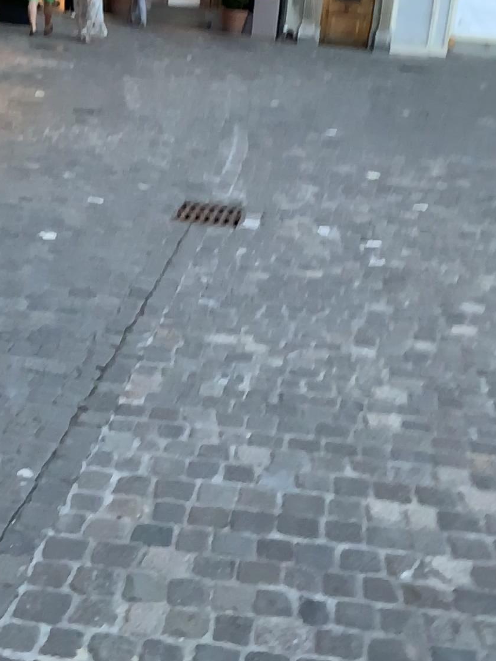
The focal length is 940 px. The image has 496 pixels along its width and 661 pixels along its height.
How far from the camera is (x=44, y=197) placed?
4.68 m

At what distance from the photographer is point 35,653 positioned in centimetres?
189

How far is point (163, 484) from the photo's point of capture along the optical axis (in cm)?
253

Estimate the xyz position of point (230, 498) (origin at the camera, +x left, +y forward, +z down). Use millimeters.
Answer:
(48, 2490, 433)

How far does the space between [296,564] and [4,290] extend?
1.95 metres

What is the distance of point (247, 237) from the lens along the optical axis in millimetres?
4616

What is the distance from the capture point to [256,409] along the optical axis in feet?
9.74

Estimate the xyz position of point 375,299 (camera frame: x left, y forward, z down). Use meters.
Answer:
(-0.53, 3.92, -0.13)

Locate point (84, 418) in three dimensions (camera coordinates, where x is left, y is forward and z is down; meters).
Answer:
(0.49, 2.83, 0.26)

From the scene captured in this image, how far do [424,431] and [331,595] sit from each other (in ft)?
2.80

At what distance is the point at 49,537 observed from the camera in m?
2.25

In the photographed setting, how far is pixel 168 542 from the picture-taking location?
2.29 metres

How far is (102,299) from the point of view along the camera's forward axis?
377cm

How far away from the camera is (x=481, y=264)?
4.19m
